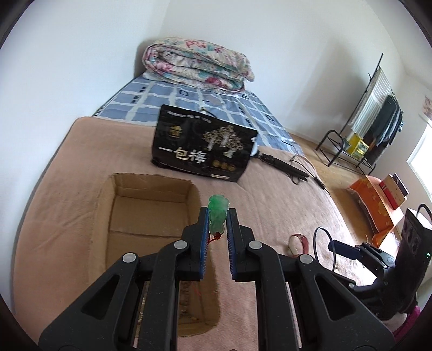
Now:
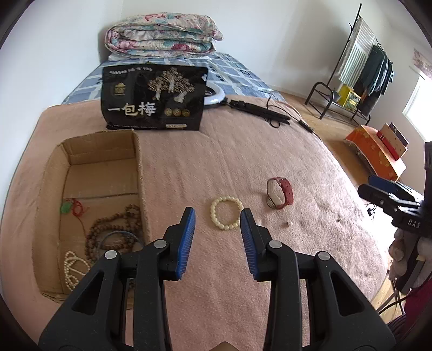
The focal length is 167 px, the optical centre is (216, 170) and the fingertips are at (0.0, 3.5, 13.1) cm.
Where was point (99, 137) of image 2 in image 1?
[156, 179]
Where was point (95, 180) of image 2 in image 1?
[146, 218]
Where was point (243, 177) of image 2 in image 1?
[271, 230]
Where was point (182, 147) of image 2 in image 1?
[224, 198]
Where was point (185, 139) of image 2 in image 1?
[226, 191]
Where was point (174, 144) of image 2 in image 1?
[218, 194]
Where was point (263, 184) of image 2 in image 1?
[285, 237]
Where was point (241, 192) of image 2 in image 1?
[269, 243]
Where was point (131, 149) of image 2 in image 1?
[184, 195]
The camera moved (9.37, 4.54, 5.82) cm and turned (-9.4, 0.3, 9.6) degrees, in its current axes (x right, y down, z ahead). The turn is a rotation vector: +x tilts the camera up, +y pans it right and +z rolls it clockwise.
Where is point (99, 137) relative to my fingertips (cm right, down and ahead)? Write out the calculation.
In image 1: (156, 179)
Lens distortion: too large to triangulate
Depth ≈ 23.8 cm
Right of the camera ≈ -20.6 cm
Down from the camera ≈ -5.8 cm
Offset = (right, down, depth) − fingertips = (-20.6, -5.8, 23.8) − (0.0, 3.5, 13.1) = (-20.6, -9.3, 10.7) cm
Between the fingers? no
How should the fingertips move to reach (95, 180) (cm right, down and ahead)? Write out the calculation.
In image 1: (146, 218)
Lens distortion: too large to triangulate
Depth ≈ 23.8 cm
Right of the camera ≈ -21.4 cm
Down from the camera ≈ 1.9 cm
Offset = (right, down, depth) − fingertips = (-21.4, 1.9, 23.8) − (0.0, 3.5, 13.1) = (-21.4, -1.6, 10.7) cm
Between the fingers? no
